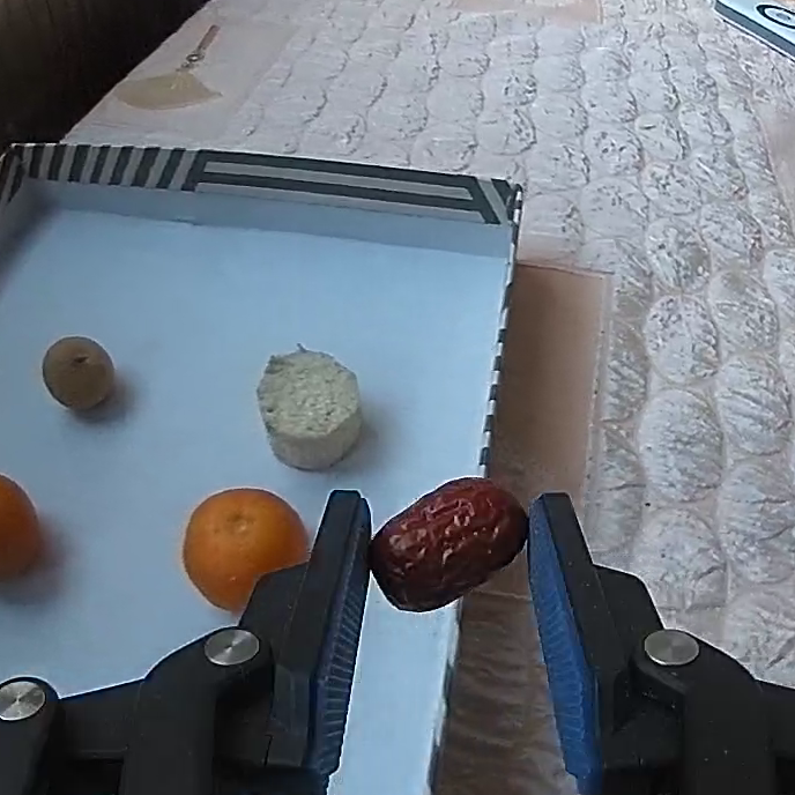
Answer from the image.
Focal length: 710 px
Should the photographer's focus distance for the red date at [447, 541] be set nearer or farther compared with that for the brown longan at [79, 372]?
Nearer.

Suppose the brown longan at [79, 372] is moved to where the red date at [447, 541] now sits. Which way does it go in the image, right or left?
Right.

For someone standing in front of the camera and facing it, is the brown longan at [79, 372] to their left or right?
Right.

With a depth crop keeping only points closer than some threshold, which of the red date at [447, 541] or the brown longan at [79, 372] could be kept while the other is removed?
The red date.

